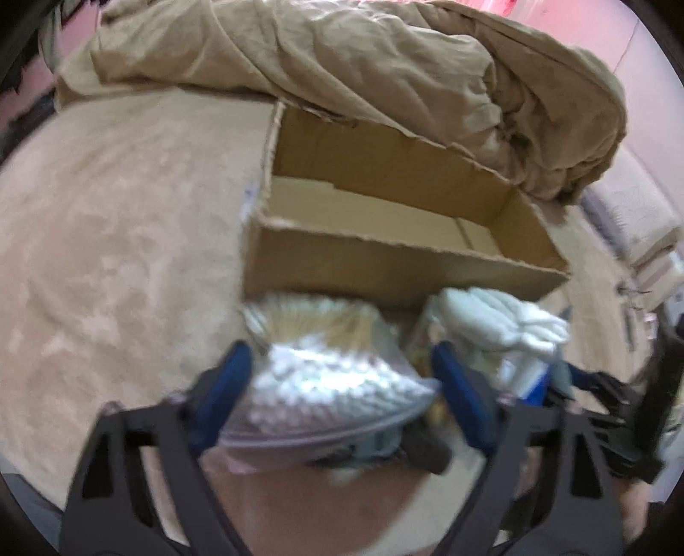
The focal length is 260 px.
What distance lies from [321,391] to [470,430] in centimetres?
5.0

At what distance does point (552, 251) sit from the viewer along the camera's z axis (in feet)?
0.617

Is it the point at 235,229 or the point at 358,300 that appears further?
the point at 235,229

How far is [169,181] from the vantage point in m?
0.175

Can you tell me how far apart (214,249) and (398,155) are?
0.157 metres

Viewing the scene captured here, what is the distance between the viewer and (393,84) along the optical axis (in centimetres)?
27.3

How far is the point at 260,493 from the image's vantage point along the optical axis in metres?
0.093

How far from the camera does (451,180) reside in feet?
0.715

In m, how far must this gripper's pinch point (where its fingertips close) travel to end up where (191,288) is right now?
0.090

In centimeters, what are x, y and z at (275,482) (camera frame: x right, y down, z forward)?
(-3.2, 10.3, 9.9)

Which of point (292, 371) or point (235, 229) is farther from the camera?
point (235, 229)

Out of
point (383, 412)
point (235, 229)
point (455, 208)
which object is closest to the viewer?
point (383, 412)

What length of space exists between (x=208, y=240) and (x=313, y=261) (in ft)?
0.309

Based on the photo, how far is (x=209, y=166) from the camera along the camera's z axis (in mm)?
197

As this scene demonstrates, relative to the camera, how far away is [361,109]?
299 mm

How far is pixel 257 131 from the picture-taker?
24.9cm

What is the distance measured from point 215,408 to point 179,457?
0.024 metres

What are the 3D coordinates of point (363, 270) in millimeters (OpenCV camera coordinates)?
(10, -3, 114)

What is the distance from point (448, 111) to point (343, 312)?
1.118 feet

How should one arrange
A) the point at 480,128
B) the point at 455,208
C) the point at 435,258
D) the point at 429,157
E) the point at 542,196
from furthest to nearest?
the point at 542,196 → the point at 480,128 → the point at 455,208 → the point at 429,157 → the point at 435,258

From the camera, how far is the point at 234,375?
0.083 m

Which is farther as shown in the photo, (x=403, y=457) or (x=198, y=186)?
(x=198, y=186)

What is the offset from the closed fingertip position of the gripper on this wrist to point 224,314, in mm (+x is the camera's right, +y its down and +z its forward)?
(-63, -14, 4)

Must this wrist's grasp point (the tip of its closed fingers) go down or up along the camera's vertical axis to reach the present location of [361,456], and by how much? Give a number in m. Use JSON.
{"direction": "down", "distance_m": 0.048}

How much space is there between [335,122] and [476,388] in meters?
0.183

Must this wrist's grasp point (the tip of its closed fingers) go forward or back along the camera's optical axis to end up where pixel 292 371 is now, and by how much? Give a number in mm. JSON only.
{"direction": "back", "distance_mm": 50}

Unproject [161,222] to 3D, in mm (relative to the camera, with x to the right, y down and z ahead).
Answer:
(-125, -38, 152)
